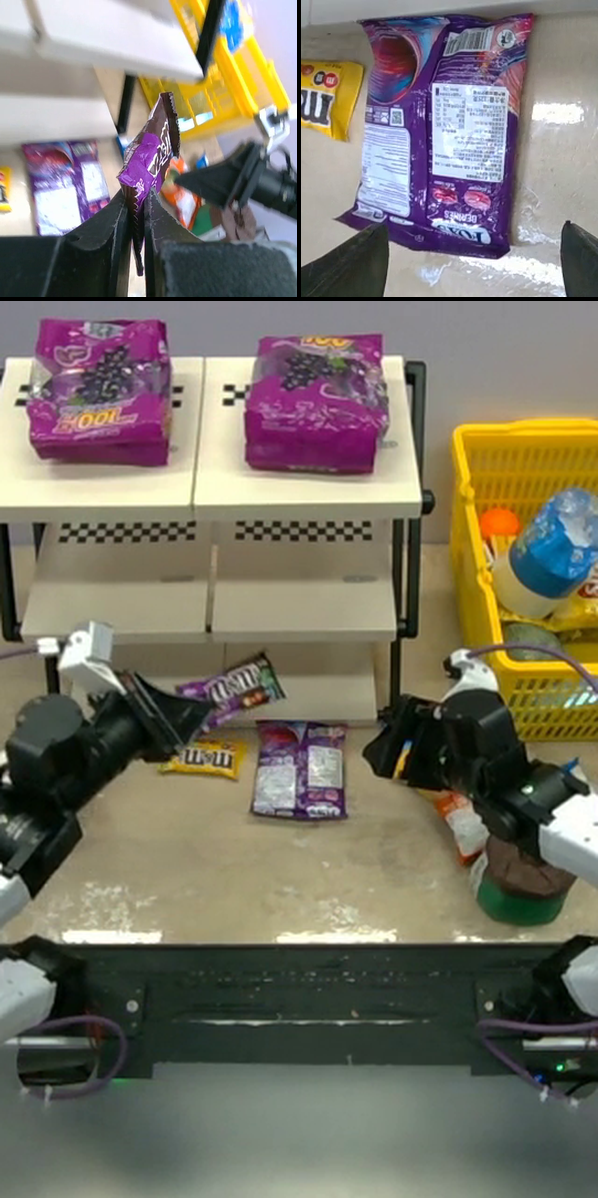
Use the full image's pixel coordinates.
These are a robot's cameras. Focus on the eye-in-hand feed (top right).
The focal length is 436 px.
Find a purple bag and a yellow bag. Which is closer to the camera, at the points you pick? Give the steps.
Purple bag: at (440, 126), depth ≈ 27.8 cm
Yellow bag: at (304, 94), depth ≈ 35.1 cm
Comparison: 27.8 < 35.1
Closer to the camera: purple bag
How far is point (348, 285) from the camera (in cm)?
10.5
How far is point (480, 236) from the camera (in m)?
0.282
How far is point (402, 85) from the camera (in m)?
0.288
